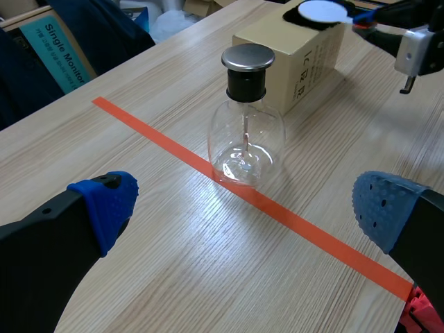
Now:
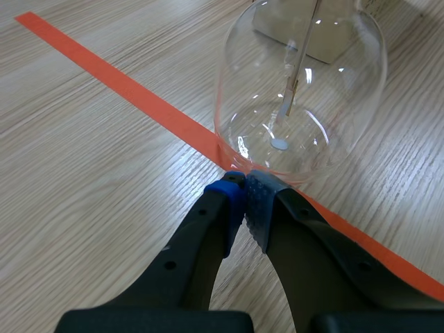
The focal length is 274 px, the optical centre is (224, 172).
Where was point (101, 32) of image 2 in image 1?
[143, 106]
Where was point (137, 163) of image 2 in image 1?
[170, 181]
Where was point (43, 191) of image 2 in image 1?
hidden
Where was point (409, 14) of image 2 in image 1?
[337, 78]
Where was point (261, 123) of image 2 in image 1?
[236, 156]
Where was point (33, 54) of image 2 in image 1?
[106, 123]
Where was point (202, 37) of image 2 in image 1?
[203, 105]
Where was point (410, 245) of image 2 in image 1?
[312, 214]
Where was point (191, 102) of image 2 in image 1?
[198, 146]
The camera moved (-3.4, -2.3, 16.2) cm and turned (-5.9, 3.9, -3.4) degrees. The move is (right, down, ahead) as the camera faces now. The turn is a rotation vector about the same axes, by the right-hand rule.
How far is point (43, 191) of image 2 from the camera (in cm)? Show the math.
In image 1: hidden, so can't triangulate
Estimated depth ≈ 17.5 cm
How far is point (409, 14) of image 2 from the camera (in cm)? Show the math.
In image 1: (337, 78)
Lens distortion: small
Without the rotation = (337, 78) rotated by (5.9, -3.9, 3.4) degrees = (326, 55)
Parallax in x = 326 - 409 = -83 px
Pixels from centre = 326 - 224 = 102 px
Depth = (focal length * move right - pixels from centre * move ahead) / parallax = (274 * (-3.4) - 102 * 16.2) / (-83) = (-931.6 - 1652.4) / (-83) = -2584 / (-83) = 31.1 cm
